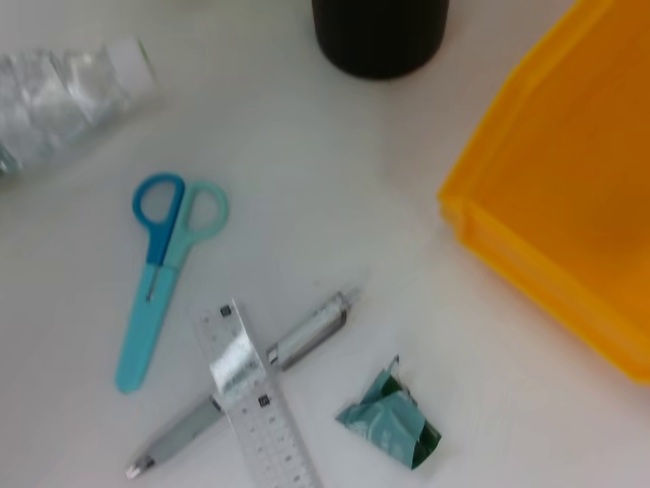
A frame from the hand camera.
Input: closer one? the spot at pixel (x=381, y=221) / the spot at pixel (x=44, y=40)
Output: the spot at pixel (x=381, y=221)
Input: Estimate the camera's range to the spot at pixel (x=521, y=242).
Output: 27.6 centimetres
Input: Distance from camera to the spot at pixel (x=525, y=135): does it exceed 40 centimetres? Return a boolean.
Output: false
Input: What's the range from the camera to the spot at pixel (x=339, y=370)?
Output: 31.6 centimetres
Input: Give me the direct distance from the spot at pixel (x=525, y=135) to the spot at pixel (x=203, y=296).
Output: 18.4 centimetres
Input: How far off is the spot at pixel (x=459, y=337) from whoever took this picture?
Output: 31.8 centimetres
